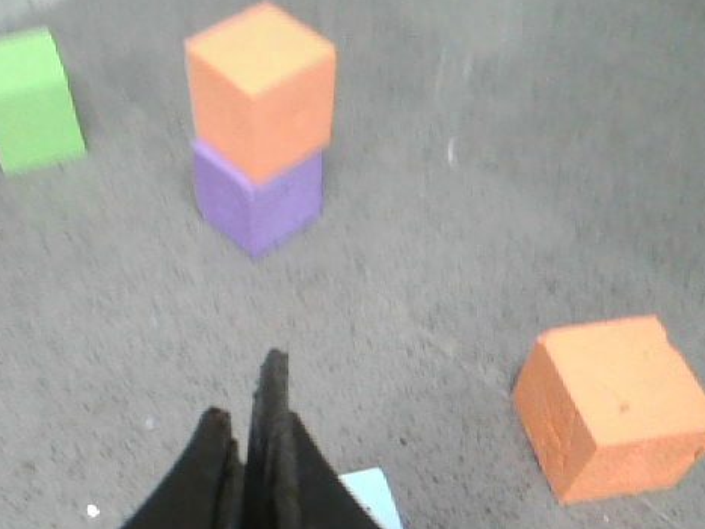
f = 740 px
Operator: Tell me the distance from the camera to the orange cube at [616, 413]. Round it.
Robot: around 33 cm
Operator: How wide does the orange cube at [616, 413] measure? Round it.
Robot: around 8 cm
